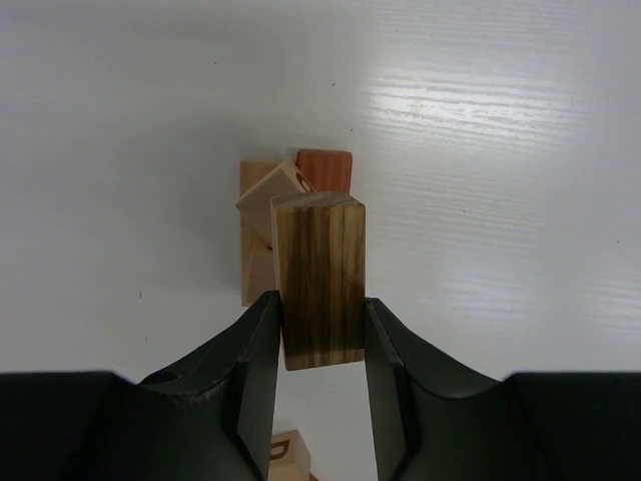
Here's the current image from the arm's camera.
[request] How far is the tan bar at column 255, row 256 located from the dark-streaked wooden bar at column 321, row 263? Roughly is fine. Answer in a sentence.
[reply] The real-world distance between the tan bar at column 255, row 256 and the dark-streaked wooden bar at column 321, row 263 is approximately 107 mm.
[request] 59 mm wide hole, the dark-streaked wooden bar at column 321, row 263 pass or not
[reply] Yes
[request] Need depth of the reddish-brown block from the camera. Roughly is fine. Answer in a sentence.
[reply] The reddish-brown block is at a depth of 209 mm.
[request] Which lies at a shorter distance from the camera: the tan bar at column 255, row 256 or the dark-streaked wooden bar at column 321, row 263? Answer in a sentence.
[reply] Of the tan bar at column 255, row 256 and the dark-streaked wooden bar at column 321, row 263, the lower depth value goes to the dark-streaked wooden bar.
